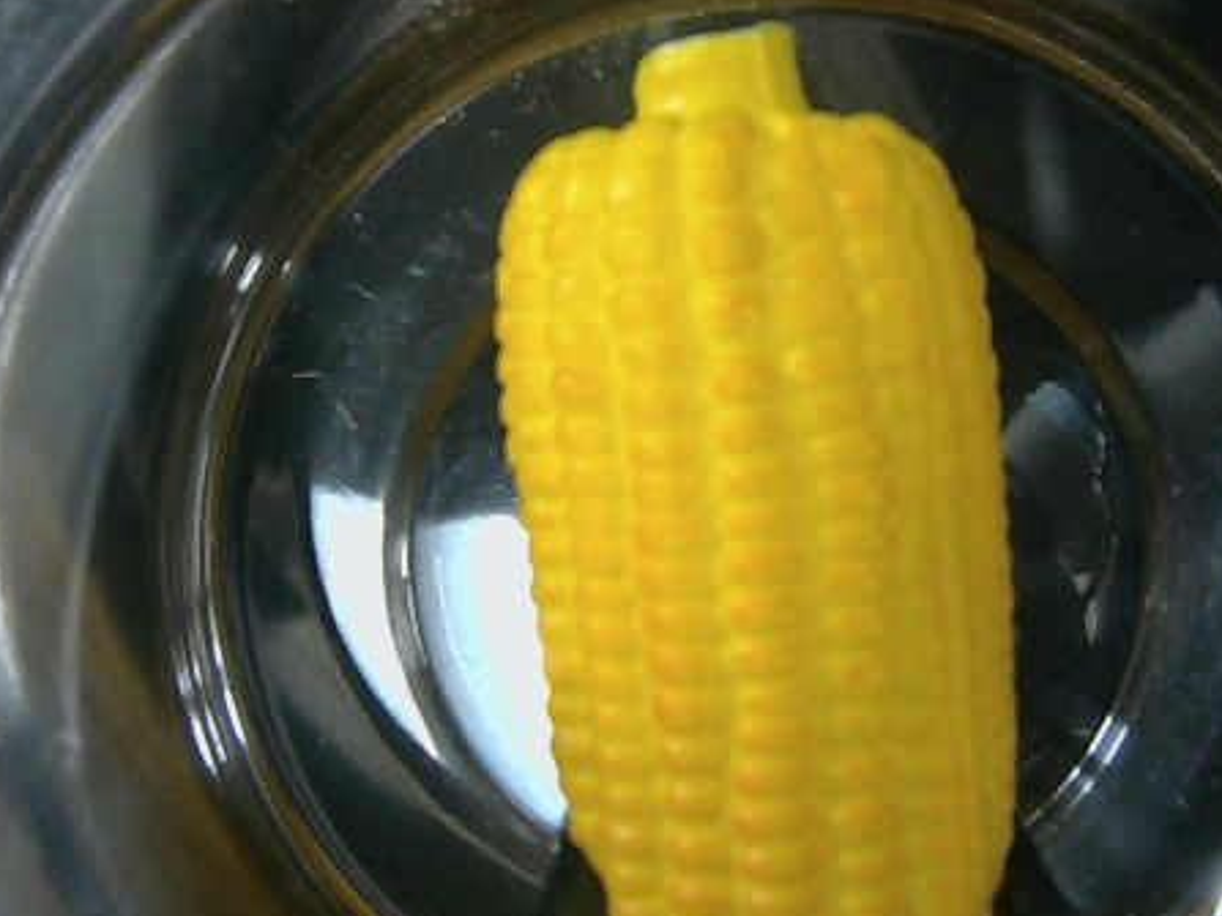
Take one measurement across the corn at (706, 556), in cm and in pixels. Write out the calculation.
Actual span ≈ 5.2 cm
Opposite edges: (535, 567), (1007, 537)
Apparent span = sqrt((1007 - 535)^2 + (567 - 537)^2) = 473 px
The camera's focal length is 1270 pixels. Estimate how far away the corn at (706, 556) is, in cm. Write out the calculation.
Depth = focal length * actual span / apparent span = 1270 * 5.2 / 473 = 14.0 cm
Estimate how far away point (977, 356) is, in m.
0.138
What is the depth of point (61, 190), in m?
0.164
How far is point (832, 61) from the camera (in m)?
0.200
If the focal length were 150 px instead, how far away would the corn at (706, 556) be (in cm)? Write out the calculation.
Depth = focal length * actual span / apparent span = 150 * 5.2 / 473 = 1.6 cm
